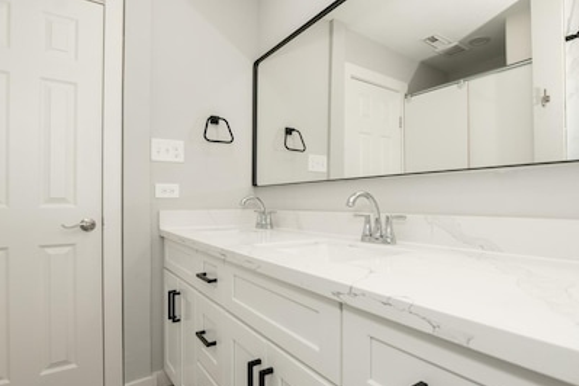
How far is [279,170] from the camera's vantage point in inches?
75.9

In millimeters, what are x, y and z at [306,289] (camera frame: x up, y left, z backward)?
(-199, -40, -666)

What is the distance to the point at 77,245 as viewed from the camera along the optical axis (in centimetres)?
169

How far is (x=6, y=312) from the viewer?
1.56m

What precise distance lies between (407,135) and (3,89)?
1692 millimetres

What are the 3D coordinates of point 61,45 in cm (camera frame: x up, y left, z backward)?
(66, 102, -172)

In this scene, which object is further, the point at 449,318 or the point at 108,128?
the point at 108,128

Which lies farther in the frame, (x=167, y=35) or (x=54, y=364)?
(x=167, y=35)

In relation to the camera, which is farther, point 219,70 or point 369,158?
point 219,70

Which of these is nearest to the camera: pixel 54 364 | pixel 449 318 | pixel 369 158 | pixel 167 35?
pixel 449 318

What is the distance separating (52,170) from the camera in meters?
1.66

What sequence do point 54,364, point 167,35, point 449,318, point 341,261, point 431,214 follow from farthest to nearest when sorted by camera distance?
1. point 167,35
2. point 54,364
3. point 431,214
4. point 341,261
5. point 449,318

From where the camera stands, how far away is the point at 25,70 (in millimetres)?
1639

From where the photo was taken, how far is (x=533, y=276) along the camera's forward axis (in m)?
0.62

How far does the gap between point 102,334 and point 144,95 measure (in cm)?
121

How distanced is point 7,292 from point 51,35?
116cm

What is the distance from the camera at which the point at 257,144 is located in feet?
7.00

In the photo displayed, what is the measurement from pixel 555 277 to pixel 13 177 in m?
1.98

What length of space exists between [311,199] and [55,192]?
1.17 m

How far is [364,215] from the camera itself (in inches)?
49.3

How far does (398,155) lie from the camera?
1.22 m

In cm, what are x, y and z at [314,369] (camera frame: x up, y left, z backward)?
(-36, -5, -66)

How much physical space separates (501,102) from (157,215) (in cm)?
165
